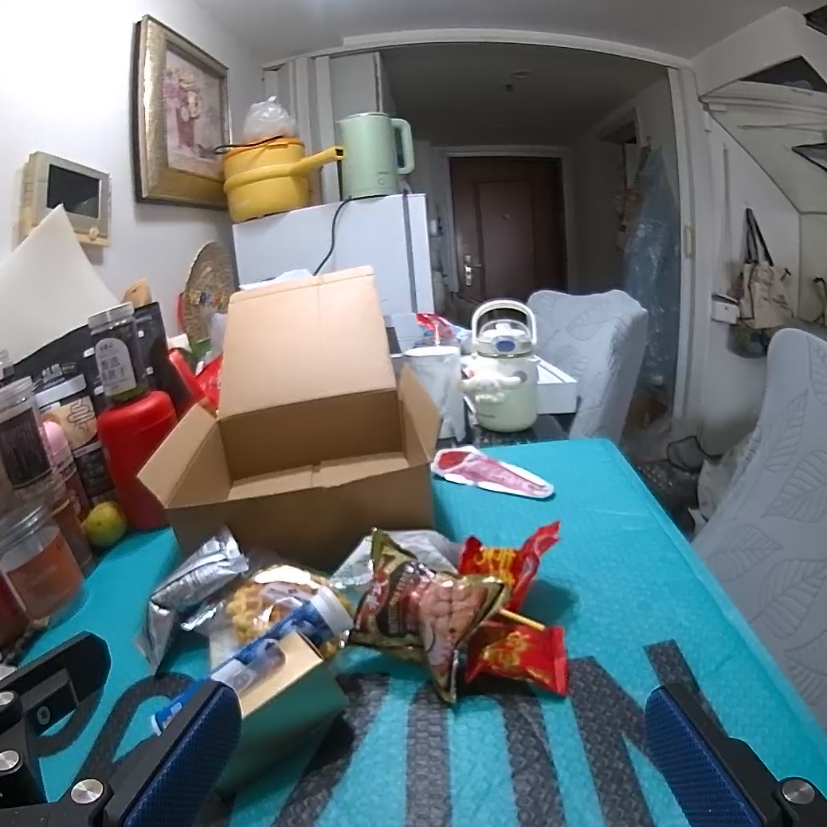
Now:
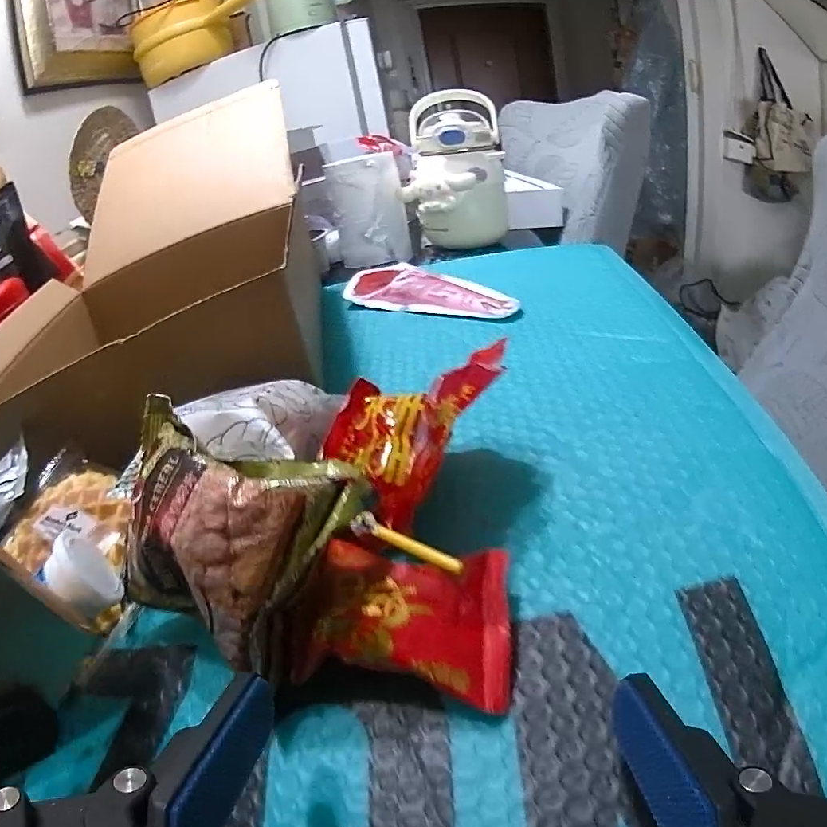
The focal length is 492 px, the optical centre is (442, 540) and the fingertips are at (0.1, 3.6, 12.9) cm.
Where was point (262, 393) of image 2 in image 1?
[426, 537]
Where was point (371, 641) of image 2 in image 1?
[509, 658]
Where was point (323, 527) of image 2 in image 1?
[494, 604]
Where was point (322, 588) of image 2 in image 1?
[482, 634]
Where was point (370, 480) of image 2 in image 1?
[508, 586]
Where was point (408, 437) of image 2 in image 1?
[509, 570]
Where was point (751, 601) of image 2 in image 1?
[681, 649]
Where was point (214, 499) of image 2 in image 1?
[444, 586]
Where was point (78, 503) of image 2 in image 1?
[293, 584]
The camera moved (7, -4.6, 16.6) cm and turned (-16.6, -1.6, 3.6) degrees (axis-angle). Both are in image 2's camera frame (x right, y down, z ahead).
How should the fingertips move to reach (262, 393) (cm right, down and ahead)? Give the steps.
In image 1: (426, 537)
Lens distortion: significant, but it mostly cancels in the depth
Without the rotation = (426, 537) rotated by (16.6, 1.6, -3.6) degrees = (435, 391)
Parallax in x = 435 - 262 = 173 px
Pixels from centre = 435 - 442 = -7 px
Depth = (focal length × move right - pixels from centre × move ahead) / parallax = (492 × 7 - (-7) × 16.6) / 173 = (3444 - (-116.2)) / 173 = 3560.2 / 173 = 20.6 cm
Right of the camera ≈ -8.2 cm
Down from the camera ≈ -6.6 cm
Offset = (right, down, depth) - fingertips = (-8.2, -6.6, 20.6) - (0.1, 3.6, 12.9) = (-8.3, -10.2, 7.7) cm
Between the fingers? no
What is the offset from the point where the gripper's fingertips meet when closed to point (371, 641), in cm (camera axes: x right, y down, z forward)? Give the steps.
In image 1: (509, 658)
Lens distortion: small
Without the rotation = (509, 658) rotated by (16.6, 1.6, -3.6) degrees = (524, 509)
Parallax in x = 524 - 371 = 153 px
Pixels from centre = 524 - 442 = 82 px
Depth = (focal length × move right - pixels from centre × move ahead) / parallax = (492 × 7 - 82 × 16.6) / 153 = (3444 - 1361.2) / 153 = 2082.8 / 153 = 13.6 cm
Right of the camera = (x - centre x) × depth / focal length = (371 - 442) × 13.6 / 492 = -2.0 cm
Down from the camera = (y - centre y) × depth / focal length = (641 - 540) × 13.6 / 492 = 2.8 cm
Offset = (right, down, depth) - fingertips = (-2.0, 2.8, 13.6) - (0.1, 3.6, 12.9) = (-2.1, -0.8, 0.7) cm
Between the fingers? maybe
